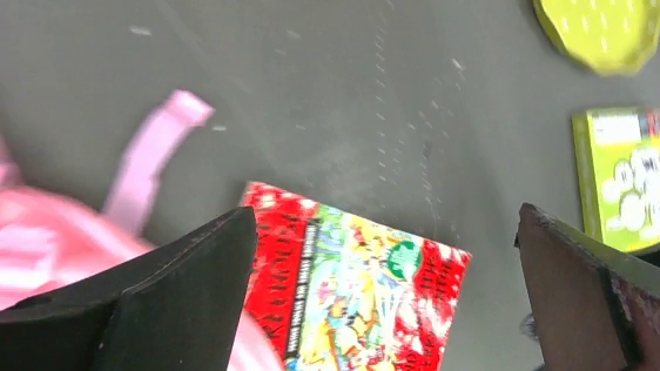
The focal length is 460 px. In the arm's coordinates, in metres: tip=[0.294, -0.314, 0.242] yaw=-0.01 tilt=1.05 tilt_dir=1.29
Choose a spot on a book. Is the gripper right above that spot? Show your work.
Book: pixel (352, 304)
Spot straight below the gripper: (266, 215)
Offset right in the picture ≈ 0.070 m
Offset up in the picture ≈ -0.070 m
Picture right, in the arm's axes = (cos(yaw), sin(yaw)) = (cos(-0.01), sin(-0.01)) = (1.000, -0.010)
Picture up, in the arm's axes = (-sin(yaw), cos(yaw)) = (0.010, 1.000)
Move = offset right × picture right + offset up × picture up = 0.070 × (1.000, -0.010) + (-0.070) × (0.010, 1.000) = (0.069, -0.071) m
Goal = tip + move = (0.294, -0.314) + (0.069, -0.071) = (0.363, -0.385) m
Length of the move = √(0.069² + (-0.071)²) = 0.099 m
Lined up (within 0.02 m)? 0.099 ≥ 0.02, so no
